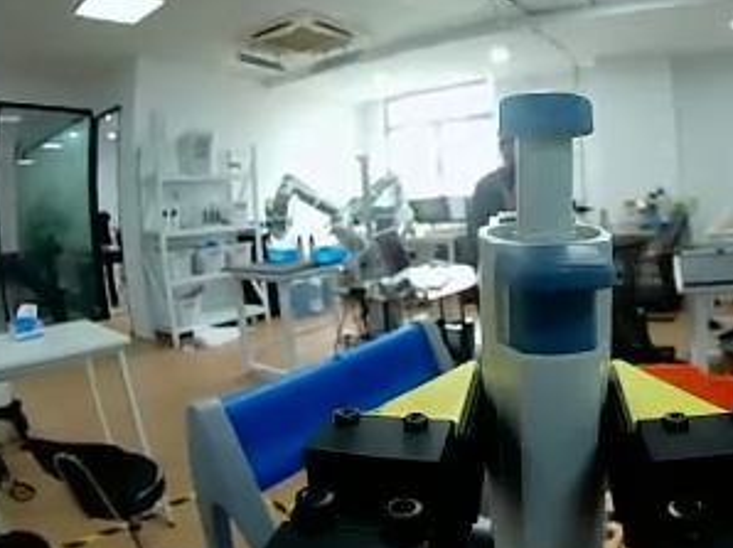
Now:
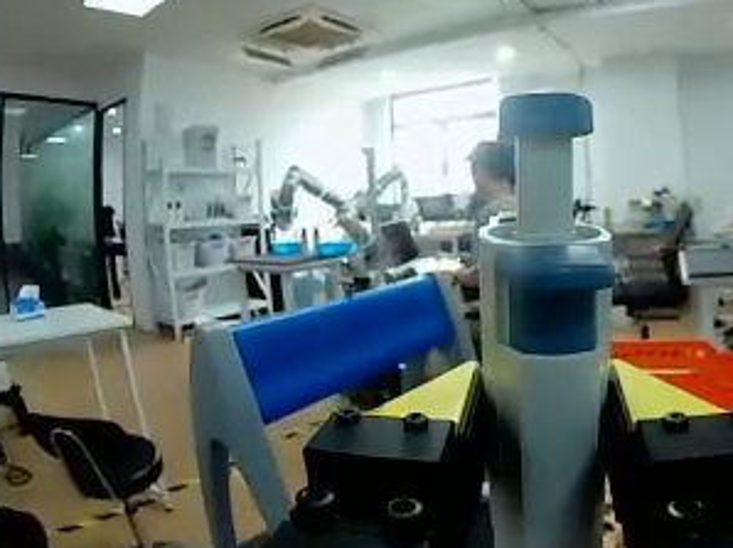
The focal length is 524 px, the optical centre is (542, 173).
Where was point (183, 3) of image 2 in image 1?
[174, 10]
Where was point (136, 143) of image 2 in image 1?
[131, 150]
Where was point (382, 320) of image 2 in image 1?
[368, 373]
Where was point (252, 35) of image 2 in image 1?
[244, 40]
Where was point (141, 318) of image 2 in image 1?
[139, 326]
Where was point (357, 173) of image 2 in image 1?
[351, 181]
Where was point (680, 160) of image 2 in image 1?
[674, 161]
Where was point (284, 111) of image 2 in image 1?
[278, 115]
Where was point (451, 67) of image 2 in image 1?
[445, 69]
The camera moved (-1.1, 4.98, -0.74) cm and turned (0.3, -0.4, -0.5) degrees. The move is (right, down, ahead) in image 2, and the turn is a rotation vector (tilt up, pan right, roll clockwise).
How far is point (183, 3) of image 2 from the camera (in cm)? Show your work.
Match in image 1: (174, 10)
Lens distortion: too large to triangulate
Estimated depth ≈ 302.6 cm
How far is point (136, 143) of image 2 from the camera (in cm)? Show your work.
Match in image 1: (131, 150)
Lens distortion: too large to triangulate
Estimated depth ≈ 367.1 cm
